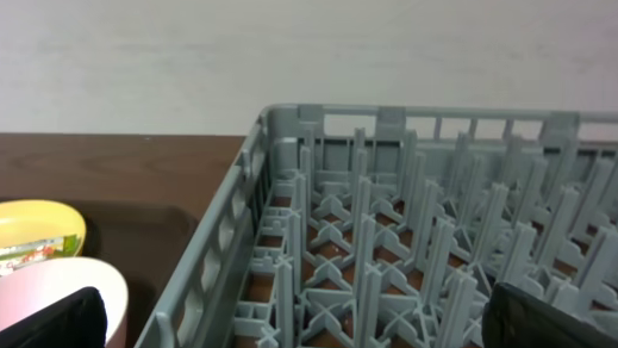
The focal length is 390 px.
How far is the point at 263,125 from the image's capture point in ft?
1.402

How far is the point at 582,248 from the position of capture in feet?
1.263

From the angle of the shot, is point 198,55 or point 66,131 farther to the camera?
point 66,131

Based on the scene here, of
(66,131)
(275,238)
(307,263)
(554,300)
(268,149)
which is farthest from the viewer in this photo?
(66,131)

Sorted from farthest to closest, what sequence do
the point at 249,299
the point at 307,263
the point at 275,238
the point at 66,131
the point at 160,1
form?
the point at 66,131
the point at 160,1
the point at 275,238
the point at 307,263
the point at 249,299

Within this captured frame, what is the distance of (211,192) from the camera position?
473mm

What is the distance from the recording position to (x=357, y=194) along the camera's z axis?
32.3 centimetres

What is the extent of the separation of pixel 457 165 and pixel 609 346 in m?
0.393

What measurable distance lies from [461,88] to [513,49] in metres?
0.083

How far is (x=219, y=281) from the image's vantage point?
0.869 feet

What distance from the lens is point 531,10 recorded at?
53.1 cm

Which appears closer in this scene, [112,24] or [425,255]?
[425,255]

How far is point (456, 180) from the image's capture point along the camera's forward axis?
440 mm

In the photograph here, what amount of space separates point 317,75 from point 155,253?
341 millimetres

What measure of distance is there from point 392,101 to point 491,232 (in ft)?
0.991

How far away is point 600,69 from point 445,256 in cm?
47.7

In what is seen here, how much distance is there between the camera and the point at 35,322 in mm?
70

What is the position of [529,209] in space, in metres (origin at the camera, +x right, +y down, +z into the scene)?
(0.213, 0.034, 0.384)

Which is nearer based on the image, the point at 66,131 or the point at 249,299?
the point at 249,299

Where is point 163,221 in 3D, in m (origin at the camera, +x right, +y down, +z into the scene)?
(-0.159, 0.052, 0.414)

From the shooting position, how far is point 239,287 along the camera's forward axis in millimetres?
310

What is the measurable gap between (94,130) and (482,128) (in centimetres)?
59.0

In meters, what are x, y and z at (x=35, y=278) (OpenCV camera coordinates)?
(-0.209, 0.079, 0.280)
